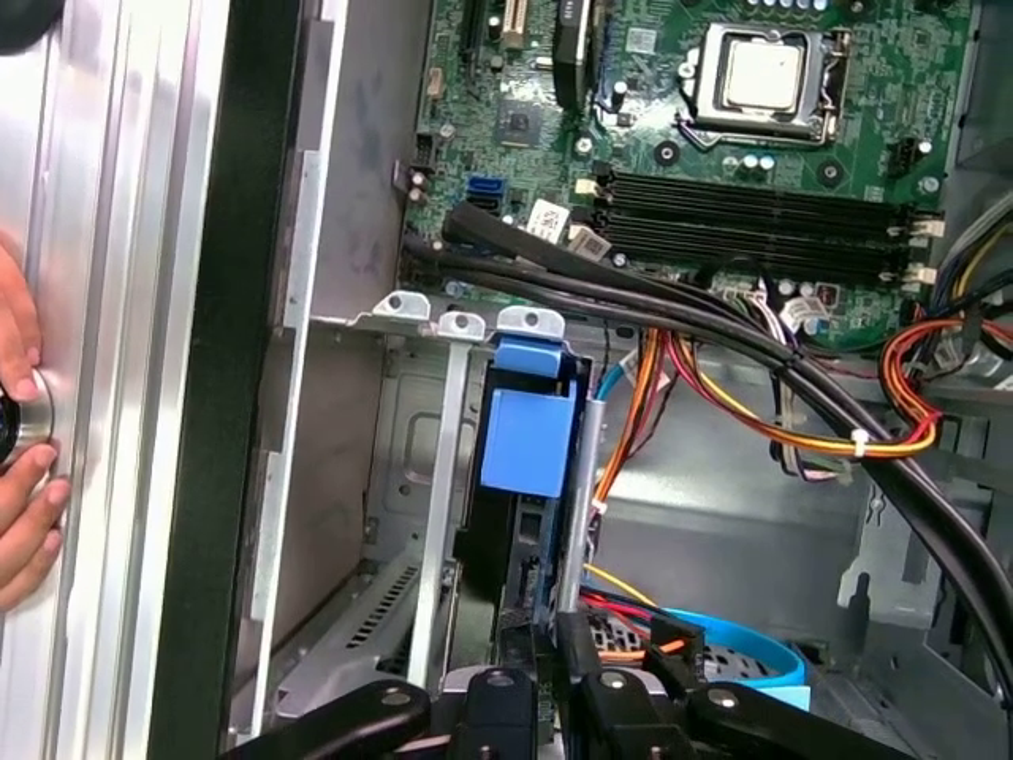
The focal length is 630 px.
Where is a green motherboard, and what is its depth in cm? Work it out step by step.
Location: (494, 119)
Edges: (418, 117), (955, 117)
Apparent size = 955 - 418 = 537 px
True size: about 24.9 cm
Depth = focal length * true size / apparent size = 630 * 24.9 / 537 = 29.2 cm
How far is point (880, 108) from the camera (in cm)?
28.4
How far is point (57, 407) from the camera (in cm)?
34.8
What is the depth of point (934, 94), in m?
0.282
